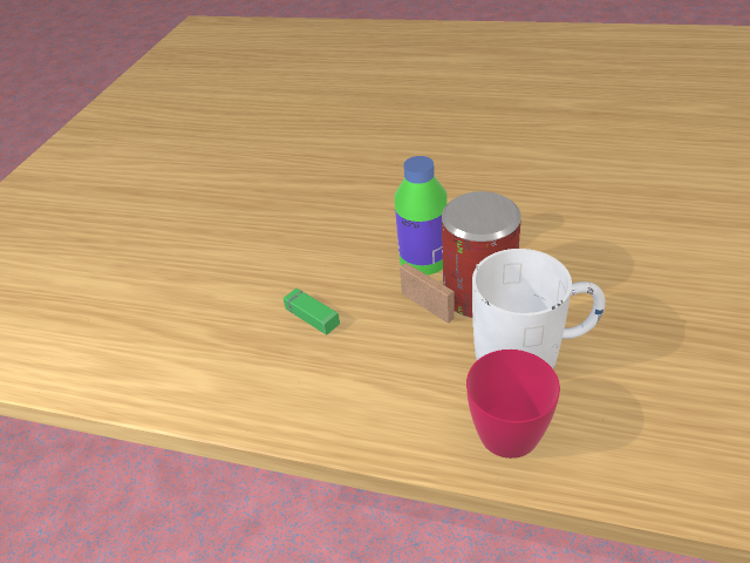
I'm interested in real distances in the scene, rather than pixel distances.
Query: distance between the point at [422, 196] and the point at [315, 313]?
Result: 6.3 in
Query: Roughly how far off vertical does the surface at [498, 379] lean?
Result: 10 degrees
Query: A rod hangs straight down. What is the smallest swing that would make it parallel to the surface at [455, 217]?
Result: 89 degrees
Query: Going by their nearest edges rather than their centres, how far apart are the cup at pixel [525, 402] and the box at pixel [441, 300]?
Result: 4.0 in
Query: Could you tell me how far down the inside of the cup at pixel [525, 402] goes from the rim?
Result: 2.5 in
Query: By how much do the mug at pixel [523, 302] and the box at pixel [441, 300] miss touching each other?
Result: 1.4 in
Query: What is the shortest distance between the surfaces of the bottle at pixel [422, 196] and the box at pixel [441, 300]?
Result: 1.0 in
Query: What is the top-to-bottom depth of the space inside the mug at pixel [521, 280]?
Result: 3.8 in
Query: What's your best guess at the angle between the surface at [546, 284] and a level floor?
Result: 89 degrees
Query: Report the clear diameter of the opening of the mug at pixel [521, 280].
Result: 3.1 in
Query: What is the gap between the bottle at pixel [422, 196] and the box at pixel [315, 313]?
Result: 4.0 in
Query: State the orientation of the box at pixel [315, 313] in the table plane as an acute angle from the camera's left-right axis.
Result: 42 degrees
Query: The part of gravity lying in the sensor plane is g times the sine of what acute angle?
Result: 47 degrees
